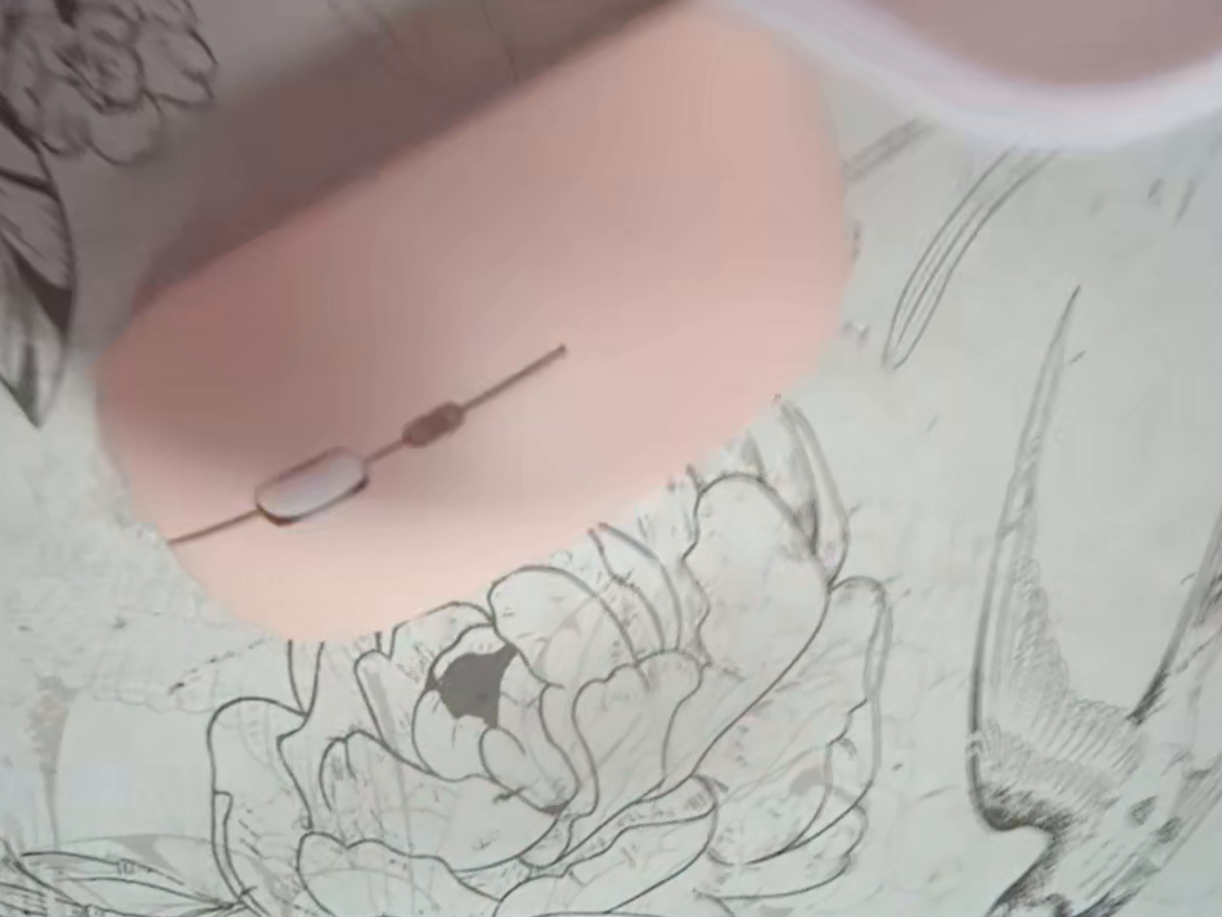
How wide should I open the fingers to get around the pale-pink plastic mouse? Measure in centimetres. Reply in plain English. -> 5.4 centimeters or so.
Whats the length of the pale-pink plastic mouse
Measure in centimetres. Reply in plain English. -> Somewhere around 10.8 centimeters.
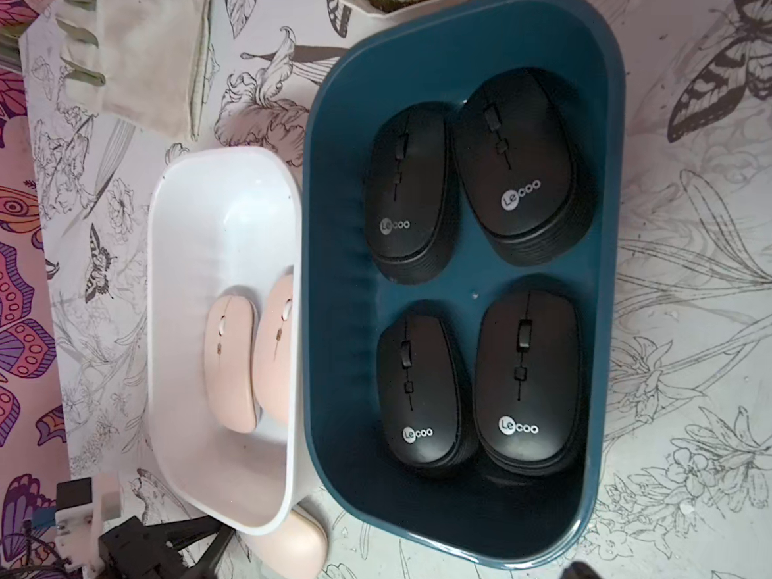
Whats the length of the black mouse at pixel x=523, y=172
Measure in centimetres. Reply in plain English. -> Somewhere around 9.8 centimeters.
